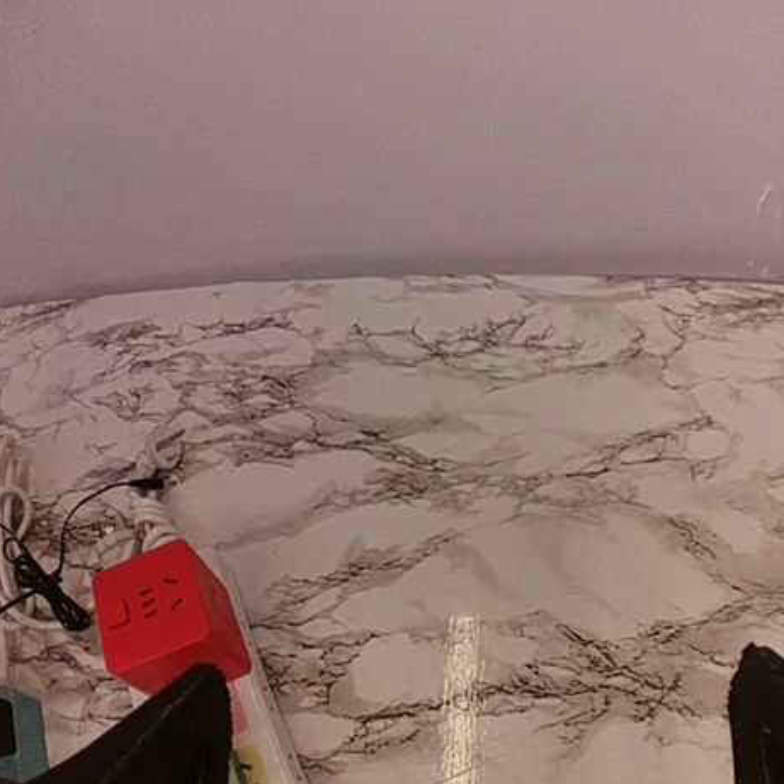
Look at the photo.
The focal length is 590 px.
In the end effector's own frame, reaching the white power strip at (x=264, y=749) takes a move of 4 inches to the left, 7 inches down and 3 inches forward.
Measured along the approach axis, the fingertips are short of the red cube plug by 4 inches.
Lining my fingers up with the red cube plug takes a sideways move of 6 inches to the left.
